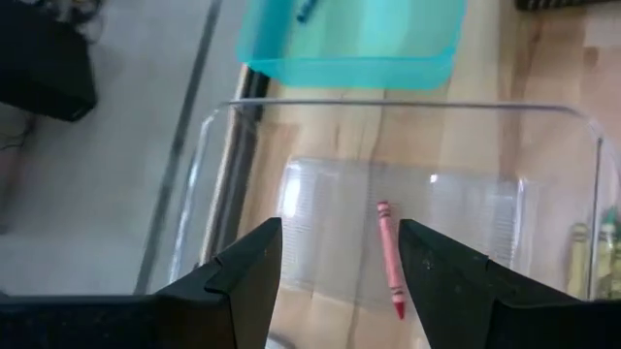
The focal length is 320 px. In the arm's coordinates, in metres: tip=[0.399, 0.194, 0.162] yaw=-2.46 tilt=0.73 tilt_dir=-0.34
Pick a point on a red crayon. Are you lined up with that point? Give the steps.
Red crayon: pixel (389, 243)
Going straight down, the gripper lands at: (413, 247)
Offset right in the image ≈ -0.019 m
Offset up in the image ≈ 0.004 m
Image right, in the arm's axes = (cos(yaw), sin(yaw)) = (cos(-2.46), sin(-2.46)) = (-0.777, -0.630)
Image up, in the arm's axes = (-sin(yaw), cos(yaw)) = (0.630, -0.777)
Move = offset right × image right + offset up × image up = -0.019 × (-0.777, -0.630) + 0.004 × (0.630, -0.777) = (0.017, 0.009) m
Target = tip + move = (0.399, 0.194) + (0.017, 0.009) = (0.416, 0.203) m
Distance to move = √(0.017² + 0.009²) = 0.019 m
Lined up (within 0.02 m)? 0.019 < 0.02, so yes
